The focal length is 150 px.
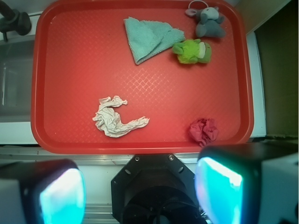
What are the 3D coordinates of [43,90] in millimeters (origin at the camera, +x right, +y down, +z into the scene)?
(-188, -45, 287)

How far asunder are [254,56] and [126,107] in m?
0.29

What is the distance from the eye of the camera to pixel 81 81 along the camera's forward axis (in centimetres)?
29.1

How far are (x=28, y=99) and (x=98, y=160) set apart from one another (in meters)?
0.19

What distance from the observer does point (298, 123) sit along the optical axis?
23.5 centimetres

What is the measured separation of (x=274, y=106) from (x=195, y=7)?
0.25 metres

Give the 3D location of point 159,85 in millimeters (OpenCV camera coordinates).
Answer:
(32, -55, 294)

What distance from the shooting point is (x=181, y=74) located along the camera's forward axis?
0.971 ft

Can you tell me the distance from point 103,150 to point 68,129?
0.262ft

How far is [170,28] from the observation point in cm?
29.5

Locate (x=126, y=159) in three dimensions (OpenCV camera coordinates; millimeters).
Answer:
(-29, 84, 286)

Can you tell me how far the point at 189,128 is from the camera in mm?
290

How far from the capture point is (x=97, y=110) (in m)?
0.29

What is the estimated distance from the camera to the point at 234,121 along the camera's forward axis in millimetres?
293

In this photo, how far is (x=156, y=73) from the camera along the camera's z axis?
11.61 inches

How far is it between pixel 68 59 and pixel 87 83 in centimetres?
6.2

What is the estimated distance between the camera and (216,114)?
0.29 m

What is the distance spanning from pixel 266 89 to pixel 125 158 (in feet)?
1.03
